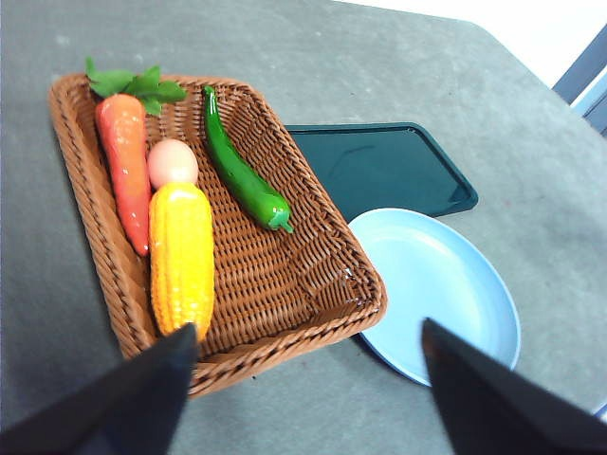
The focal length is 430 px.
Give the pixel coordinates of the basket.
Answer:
(313, 284)

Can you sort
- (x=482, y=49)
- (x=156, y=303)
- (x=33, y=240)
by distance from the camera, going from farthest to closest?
(x=482, y=49) → (x=33, y=240) → (x=156, y=303)

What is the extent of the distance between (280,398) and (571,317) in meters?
0.384

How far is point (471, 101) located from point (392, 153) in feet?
1.016

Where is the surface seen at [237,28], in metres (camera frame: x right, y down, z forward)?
(-0.110, -0.301, 0.654)

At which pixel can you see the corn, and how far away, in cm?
[181,256], 30.5 cm

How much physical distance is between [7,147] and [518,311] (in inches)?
21.11

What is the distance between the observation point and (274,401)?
324 mm

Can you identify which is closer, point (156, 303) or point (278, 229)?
point (156, 303)

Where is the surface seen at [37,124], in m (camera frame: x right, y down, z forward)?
(-0.254, -0.097, 0.403)

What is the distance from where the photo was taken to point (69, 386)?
28.0 centimetres

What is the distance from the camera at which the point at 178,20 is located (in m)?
0.608

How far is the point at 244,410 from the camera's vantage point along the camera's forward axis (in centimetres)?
31.1

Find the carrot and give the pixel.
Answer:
(126, 167)

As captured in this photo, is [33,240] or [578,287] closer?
[33,240]

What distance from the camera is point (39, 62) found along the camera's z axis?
456 millimetres

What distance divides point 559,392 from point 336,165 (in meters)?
0.339

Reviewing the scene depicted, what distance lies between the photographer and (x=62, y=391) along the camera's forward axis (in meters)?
0.277

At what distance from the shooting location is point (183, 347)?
109 mm

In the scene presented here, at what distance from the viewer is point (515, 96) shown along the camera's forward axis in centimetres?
89.6
